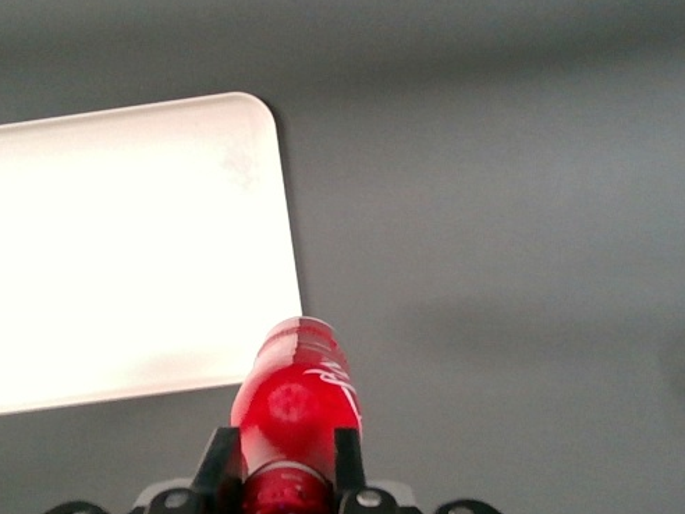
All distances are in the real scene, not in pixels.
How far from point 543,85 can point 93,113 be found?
1.340 ft

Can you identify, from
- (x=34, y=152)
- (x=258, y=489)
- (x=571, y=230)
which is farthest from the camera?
(x=571, y=230)

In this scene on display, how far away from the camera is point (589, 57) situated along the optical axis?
0.504 metres

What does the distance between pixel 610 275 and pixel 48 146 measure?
542 millimetres

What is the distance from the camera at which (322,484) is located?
0.467 feet

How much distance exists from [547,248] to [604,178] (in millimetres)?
83

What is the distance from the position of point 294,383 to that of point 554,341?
0.411 m

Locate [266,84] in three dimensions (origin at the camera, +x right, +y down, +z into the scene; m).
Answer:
(-0.069, -0.155, 0.484)

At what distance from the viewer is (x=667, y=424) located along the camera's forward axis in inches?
21.78

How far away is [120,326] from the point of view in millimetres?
498

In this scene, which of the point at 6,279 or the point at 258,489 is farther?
the point at 6,279

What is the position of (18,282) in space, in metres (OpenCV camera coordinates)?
(-0.305, 0.024, 0.486)

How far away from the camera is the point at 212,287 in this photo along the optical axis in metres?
0.500

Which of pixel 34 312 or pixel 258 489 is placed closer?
pixel 258 489

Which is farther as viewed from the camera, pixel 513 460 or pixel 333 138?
pixel 513 460

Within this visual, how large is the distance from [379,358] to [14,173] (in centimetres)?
38.2

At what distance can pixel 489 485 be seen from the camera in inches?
21.52

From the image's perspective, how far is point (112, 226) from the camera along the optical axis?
48.7cm

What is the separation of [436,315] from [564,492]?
0.768 feet

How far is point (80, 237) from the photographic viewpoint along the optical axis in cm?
48.6

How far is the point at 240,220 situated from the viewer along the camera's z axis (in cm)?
49.5

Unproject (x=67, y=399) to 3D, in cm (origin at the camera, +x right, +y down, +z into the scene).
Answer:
(-26.8, 13.9, 50.2)

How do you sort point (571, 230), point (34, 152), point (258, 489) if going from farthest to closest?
point (571, 230)
point (34, 152)
point (258, 489)
